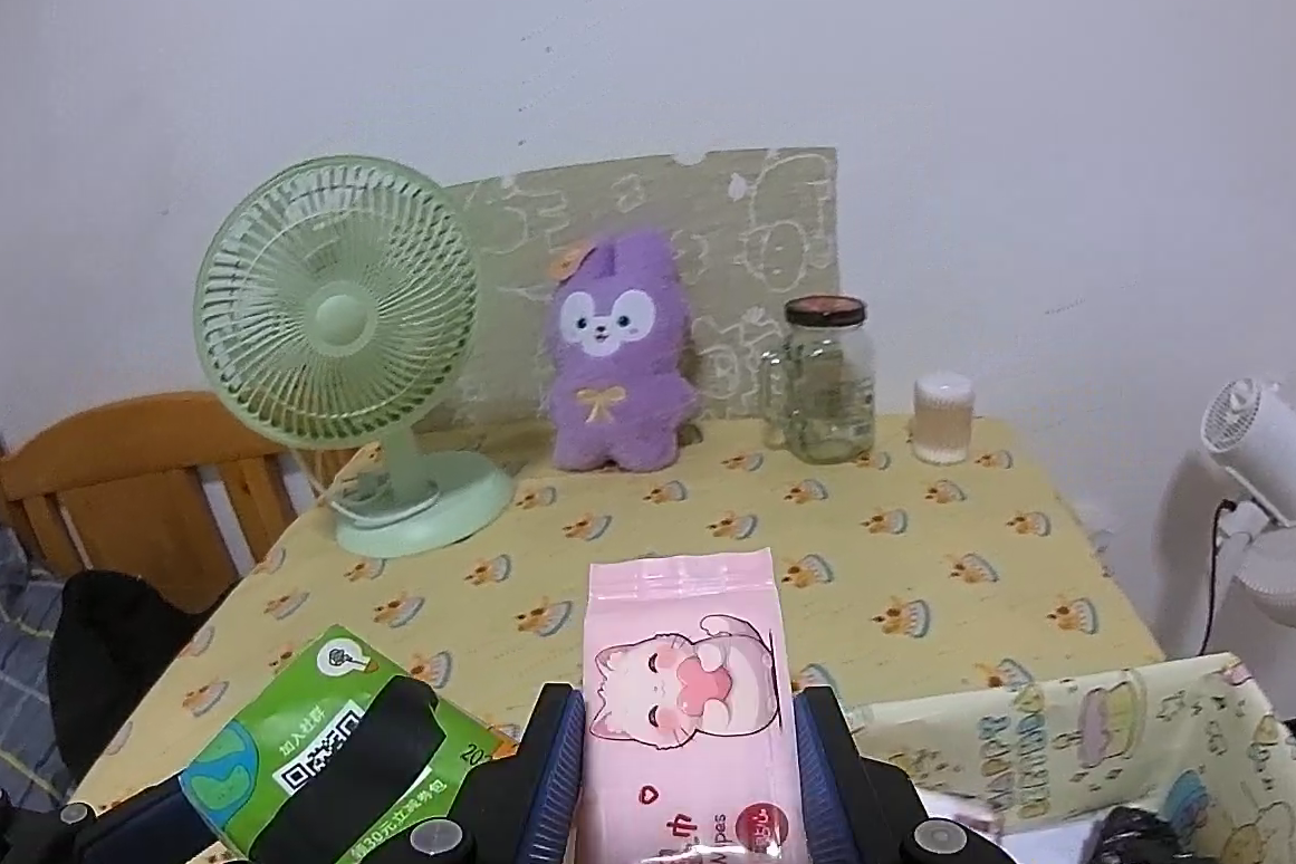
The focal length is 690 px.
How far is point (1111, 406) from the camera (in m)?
0.67
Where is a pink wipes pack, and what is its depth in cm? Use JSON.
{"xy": [689, 829], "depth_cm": 10.6}
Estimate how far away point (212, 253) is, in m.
0.35
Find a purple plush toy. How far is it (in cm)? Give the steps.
Pixel: (621, 401)
Opposite edges: (552, 352), (681, 350)
Size in the image = √((681 - 552)² + (352 - 350)²) = 129 px
True size ≈ 11.9 cm
Distance from the camera = focal length · true size / size in the image = 690 · 11.9 / 129 = 63.7 cm
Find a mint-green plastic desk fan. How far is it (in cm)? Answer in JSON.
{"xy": [335, 290], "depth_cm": 39.2}
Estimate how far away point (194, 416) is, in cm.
72.4
